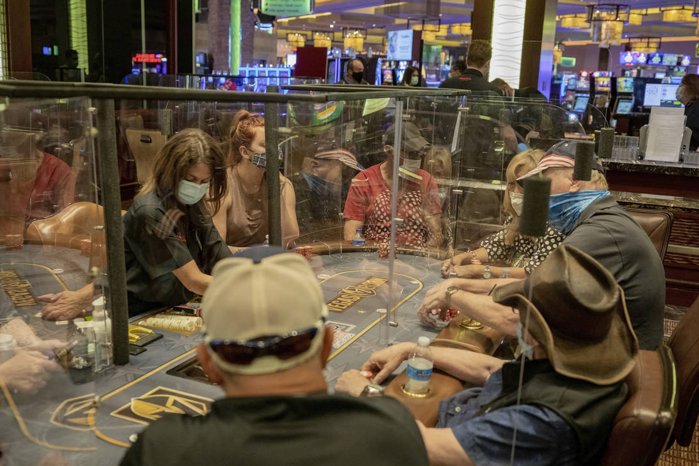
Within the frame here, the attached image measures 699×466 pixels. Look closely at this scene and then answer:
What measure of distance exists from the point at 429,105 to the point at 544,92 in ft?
15.9

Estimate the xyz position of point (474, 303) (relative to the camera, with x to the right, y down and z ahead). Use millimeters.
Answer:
(439, 250, 2286)

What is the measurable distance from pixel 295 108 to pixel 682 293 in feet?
13.7

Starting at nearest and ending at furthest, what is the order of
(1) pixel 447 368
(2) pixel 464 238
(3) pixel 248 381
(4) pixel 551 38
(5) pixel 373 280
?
1. (3) pixel 248 381
2. (1) pixel 447 368
3. (5) pixel 373 280
4. (2) pixel 464 238
5. (4) pixel 551 38

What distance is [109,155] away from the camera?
5.44 ft

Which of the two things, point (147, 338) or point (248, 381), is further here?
point (147, 338)

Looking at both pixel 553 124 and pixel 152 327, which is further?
pixel 553 124

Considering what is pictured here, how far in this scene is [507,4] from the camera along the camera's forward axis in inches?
269

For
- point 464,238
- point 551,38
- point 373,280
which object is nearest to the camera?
point 373,280

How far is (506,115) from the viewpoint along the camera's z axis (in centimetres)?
346

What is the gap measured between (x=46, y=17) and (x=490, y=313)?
726cm

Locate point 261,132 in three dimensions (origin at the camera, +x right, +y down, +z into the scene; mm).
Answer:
(-372, -424, 2736)

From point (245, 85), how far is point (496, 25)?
339 cm

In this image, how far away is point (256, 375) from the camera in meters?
1.04

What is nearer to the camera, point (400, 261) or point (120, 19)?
point (400, 261)

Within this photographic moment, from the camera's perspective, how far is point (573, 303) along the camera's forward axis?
1.47 m

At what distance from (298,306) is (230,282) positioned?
0.12 meters

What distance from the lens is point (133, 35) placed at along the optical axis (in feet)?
28.5

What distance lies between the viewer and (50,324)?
1.73 metres

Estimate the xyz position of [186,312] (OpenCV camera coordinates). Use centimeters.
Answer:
(-59, 29, 235)

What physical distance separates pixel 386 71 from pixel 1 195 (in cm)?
1627

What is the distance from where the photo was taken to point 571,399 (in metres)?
1.43

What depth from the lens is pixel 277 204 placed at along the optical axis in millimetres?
2301
